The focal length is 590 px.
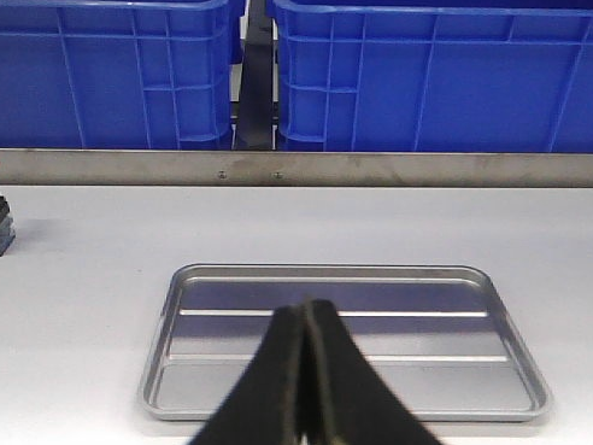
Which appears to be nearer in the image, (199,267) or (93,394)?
(93,394)

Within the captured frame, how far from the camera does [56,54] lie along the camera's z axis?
528mm

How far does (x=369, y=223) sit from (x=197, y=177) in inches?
7.27

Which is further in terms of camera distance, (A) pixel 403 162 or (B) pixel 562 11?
(A) pixel 403 162

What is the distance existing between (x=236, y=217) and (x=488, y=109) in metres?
0.264

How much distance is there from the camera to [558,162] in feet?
1.966

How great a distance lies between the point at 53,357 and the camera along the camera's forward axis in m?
0.381

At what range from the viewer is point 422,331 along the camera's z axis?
0.408 metres

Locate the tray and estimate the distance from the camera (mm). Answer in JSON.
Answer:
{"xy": [430, 376], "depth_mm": 371}

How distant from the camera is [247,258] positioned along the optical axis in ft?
1.592

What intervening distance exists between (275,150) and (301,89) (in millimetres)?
75

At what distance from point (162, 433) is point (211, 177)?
31.3cm

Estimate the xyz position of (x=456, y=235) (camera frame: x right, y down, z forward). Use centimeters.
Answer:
(14.0, 1.1, 52.3)

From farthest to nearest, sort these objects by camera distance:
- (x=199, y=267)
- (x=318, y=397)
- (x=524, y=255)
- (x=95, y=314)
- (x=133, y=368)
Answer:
1. (x=524, y=255)
2. (x=199, y=267)
3. (x=95, y=314)
4. (x=133, y=368)
5. (x=318, y=397)

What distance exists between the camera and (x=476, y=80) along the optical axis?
551mm

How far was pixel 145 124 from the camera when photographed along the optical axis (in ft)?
1.883

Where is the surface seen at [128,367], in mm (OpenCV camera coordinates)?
(-104, 89, 376)

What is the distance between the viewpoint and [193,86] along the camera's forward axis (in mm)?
550
